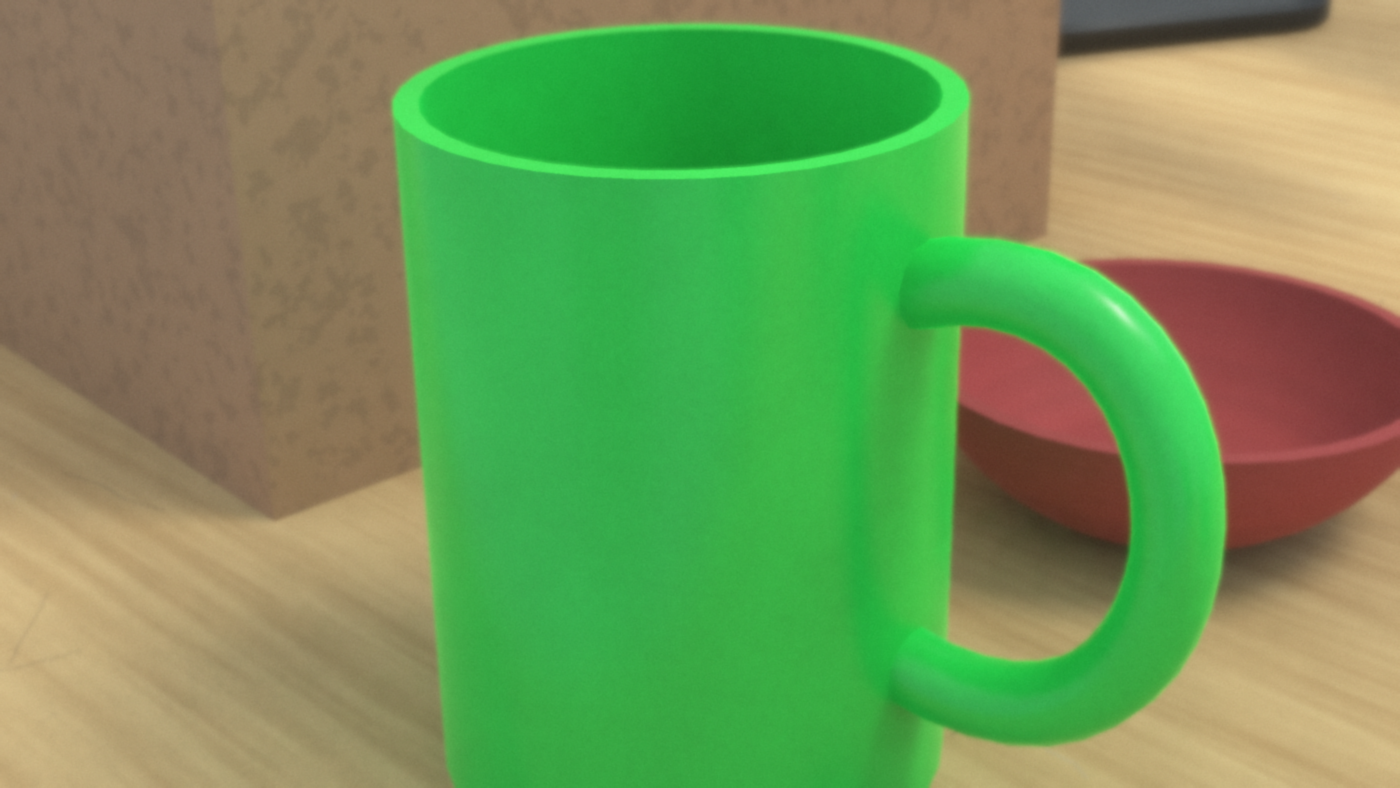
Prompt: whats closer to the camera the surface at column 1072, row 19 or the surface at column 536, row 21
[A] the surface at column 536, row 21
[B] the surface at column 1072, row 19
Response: A

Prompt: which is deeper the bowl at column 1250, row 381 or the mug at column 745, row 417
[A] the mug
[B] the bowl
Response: B

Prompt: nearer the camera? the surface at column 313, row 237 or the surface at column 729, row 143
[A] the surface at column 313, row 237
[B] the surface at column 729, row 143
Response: B

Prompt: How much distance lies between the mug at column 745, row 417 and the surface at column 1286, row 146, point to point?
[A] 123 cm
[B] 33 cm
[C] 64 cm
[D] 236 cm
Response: B

